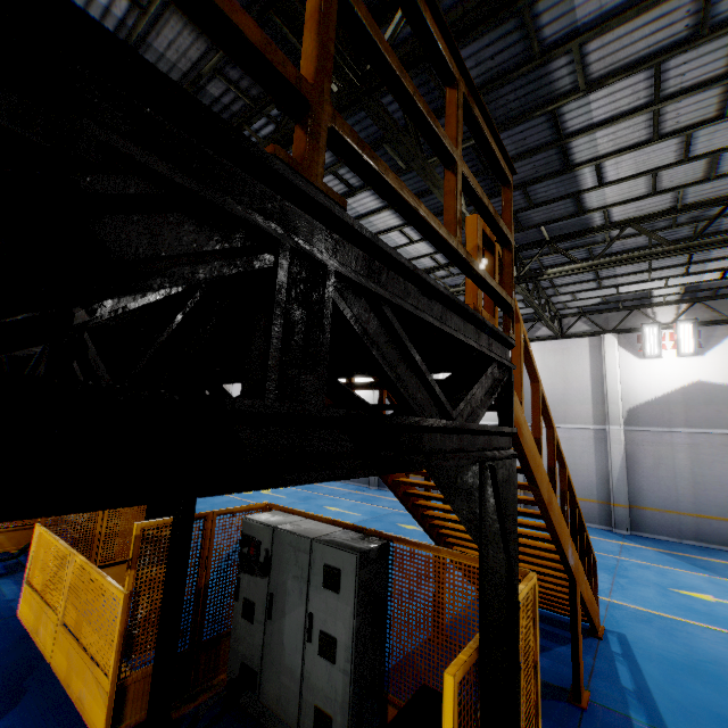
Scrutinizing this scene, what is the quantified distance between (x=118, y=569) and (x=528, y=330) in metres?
17.6

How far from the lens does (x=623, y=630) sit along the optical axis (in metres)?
6.91

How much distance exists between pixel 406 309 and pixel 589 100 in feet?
24.2

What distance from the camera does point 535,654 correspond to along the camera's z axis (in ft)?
11.0

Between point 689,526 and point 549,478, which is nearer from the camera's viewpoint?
point 549,478

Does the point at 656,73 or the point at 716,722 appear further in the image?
the point at 656,73

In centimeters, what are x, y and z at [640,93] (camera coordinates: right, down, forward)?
(456, -445, 599)

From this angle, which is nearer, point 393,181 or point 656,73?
point 393,181

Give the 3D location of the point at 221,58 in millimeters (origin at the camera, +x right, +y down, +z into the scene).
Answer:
(-2238, -4789, 5707)

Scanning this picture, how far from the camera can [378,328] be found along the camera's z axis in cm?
130

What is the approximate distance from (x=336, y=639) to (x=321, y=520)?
1513 mm

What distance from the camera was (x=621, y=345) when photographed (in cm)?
1534

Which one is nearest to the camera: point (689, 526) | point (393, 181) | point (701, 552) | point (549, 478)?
point (393, 181)

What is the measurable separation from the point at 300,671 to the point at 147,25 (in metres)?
8.89

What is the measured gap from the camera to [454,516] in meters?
5.84

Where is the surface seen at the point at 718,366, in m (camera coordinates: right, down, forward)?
(13.08, 0.10, 13.44)

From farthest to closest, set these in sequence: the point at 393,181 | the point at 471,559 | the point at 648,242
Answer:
the point at 648,242, the point at 471,559, the point at 393,181

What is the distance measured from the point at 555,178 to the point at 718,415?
38.4 feet

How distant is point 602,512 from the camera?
1480 cm

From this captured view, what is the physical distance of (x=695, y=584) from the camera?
9422mm

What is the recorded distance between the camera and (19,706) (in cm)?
440

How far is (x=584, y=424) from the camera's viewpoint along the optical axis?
1568 cm

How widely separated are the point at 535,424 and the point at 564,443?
46.2ft
